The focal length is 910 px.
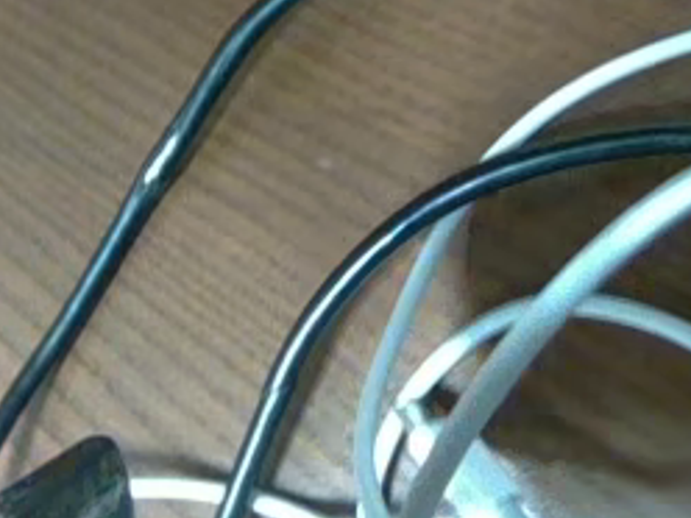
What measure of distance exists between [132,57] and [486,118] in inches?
3.03

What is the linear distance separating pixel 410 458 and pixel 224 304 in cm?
4.5

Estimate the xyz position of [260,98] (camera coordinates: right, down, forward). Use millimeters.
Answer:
(-15, -29, 166)

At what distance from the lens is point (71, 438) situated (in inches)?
7.18

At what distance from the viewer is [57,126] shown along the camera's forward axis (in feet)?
0.626

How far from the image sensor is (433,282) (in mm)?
146

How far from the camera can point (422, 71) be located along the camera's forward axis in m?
0.149

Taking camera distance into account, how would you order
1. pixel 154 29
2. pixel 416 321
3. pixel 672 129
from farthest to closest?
pixel 154 29
pixel 416 321
pixel 672 129

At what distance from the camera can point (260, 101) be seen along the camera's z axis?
6.53 inches

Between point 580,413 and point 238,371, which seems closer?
point 580,413

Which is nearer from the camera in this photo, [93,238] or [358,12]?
[358,12]

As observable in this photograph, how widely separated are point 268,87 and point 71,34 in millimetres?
52

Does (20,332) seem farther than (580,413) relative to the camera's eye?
Yes

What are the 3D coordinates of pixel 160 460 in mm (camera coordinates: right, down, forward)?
(-32, 36, 171)

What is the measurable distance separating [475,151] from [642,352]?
0.134 feet

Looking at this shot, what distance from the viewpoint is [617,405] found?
0.129 metres

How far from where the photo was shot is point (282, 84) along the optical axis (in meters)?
0.164

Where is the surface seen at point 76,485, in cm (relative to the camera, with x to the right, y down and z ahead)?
(-2.7, 2.3, 9.7)

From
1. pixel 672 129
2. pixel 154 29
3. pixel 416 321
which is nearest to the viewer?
pixel 672 129

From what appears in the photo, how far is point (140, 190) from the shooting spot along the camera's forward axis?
0.174 metres

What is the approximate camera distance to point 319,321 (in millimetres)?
150

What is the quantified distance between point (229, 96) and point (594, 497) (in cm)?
9.5
